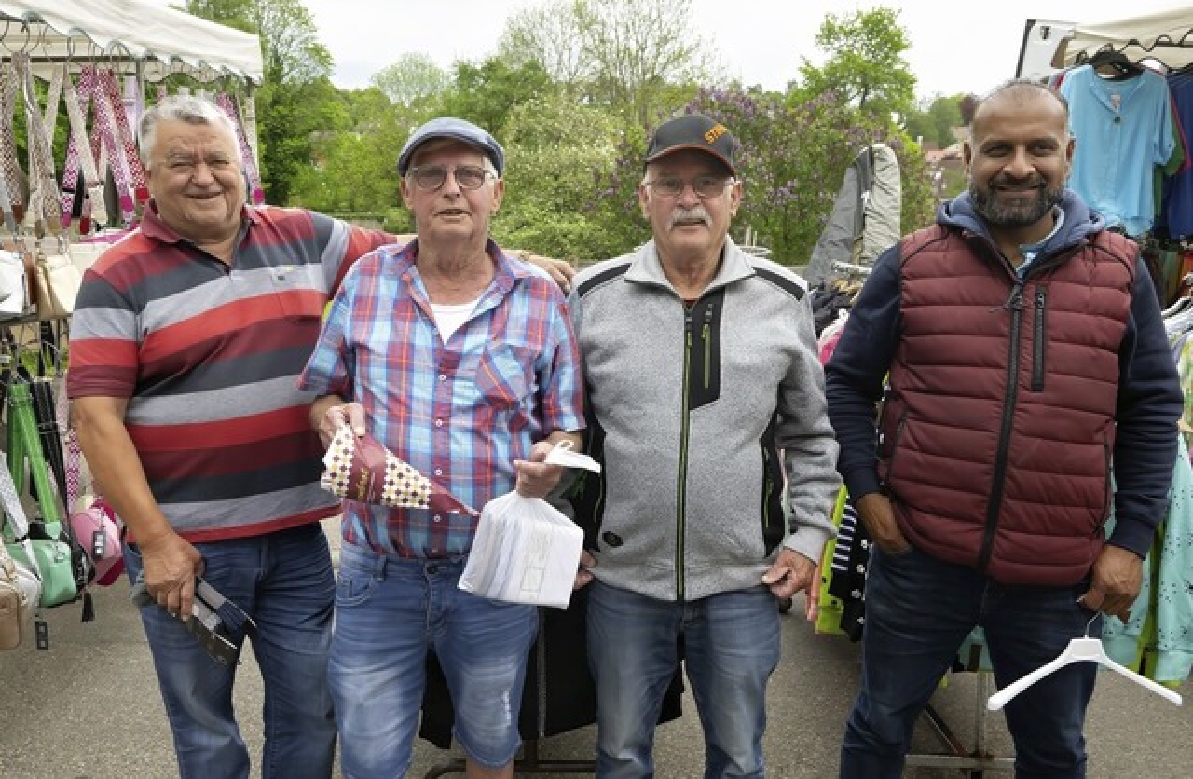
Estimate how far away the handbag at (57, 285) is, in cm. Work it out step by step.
Edge pixels: (58, 252), (58, 318)
Actual size ≈ 25.6 cm
Size in pixels = 318 - 252 = 66 px
Focal length ≈ 890 px
Depth = focal length * actual size / size in pixels = 890 * 25.6 / 66 = 345.2 cm
